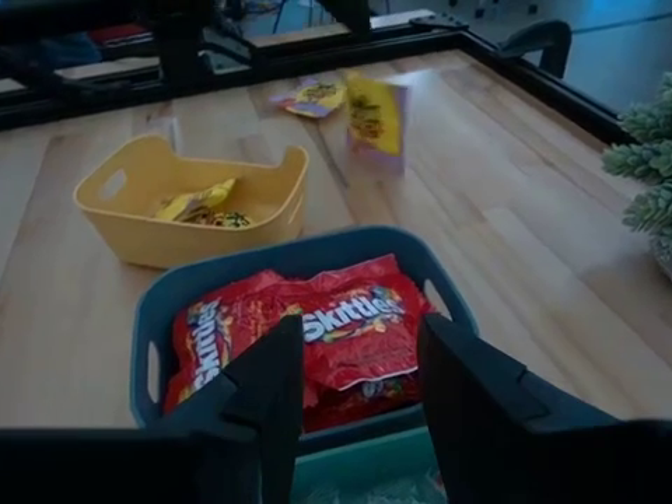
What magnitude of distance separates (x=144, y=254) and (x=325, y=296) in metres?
0.155

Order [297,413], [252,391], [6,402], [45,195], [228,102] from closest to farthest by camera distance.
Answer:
[252,391] < [297,413] < [6,402] < [45,195] < [228,102]

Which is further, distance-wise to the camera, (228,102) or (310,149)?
(228,102)

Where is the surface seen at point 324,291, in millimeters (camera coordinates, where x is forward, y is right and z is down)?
(232, -6, 20)

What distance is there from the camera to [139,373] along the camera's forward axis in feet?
0.654

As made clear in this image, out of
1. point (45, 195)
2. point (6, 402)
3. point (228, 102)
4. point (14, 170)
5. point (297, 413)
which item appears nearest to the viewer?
point (297, 413)

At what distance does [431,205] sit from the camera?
37.3 centimetres

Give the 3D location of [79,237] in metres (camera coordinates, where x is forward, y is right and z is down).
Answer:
(0.360, -0.211, -0.012)

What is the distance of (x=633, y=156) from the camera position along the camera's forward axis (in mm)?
263

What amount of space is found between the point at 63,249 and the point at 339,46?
17.36 inches

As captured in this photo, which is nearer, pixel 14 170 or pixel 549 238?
pixel 549 238

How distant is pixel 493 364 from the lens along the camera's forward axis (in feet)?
0.256

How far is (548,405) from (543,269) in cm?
27.6

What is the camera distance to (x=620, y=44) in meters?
2.896

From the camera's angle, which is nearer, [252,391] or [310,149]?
[252,391]

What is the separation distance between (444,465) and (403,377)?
0.381ft

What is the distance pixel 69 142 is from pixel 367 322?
437 mm

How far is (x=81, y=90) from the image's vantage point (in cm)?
52.0

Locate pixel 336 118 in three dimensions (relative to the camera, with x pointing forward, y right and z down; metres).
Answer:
(0.492, 0.000, -0.143)

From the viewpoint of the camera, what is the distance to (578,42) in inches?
116.38

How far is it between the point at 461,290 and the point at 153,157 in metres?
0.263

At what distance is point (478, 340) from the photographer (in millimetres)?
89

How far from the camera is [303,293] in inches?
9.09
